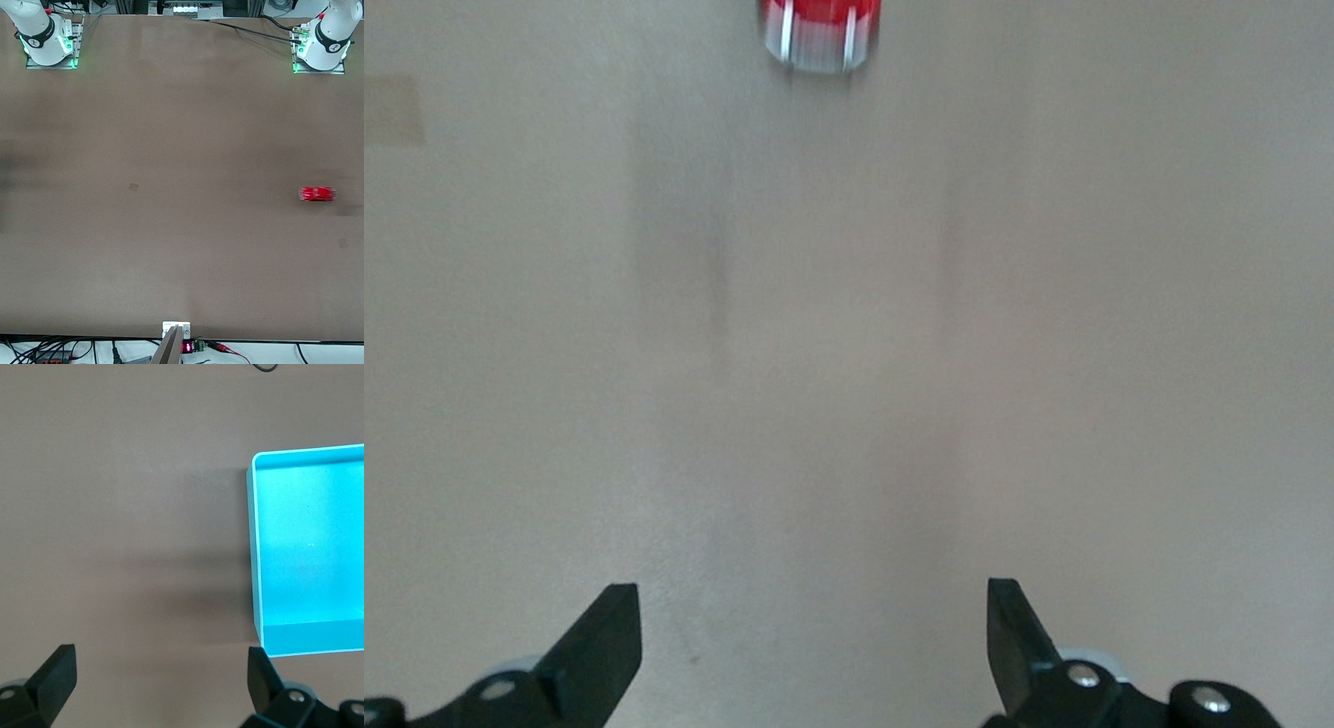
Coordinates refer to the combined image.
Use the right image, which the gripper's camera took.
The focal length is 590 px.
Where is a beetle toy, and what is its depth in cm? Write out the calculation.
Position in the image: (821, 35)
Opposite edges: (761, 37), (876, 37)
Span in the image = 876 - 761 = 115 px
True span ≈ 4.4 cm
Distance from the camera = focal length * true span / span in the image = 590 * 4.4 / 115 = 22.6 cm
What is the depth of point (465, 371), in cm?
22.0
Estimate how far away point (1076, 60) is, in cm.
24.4
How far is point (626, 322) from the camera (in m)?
0.23
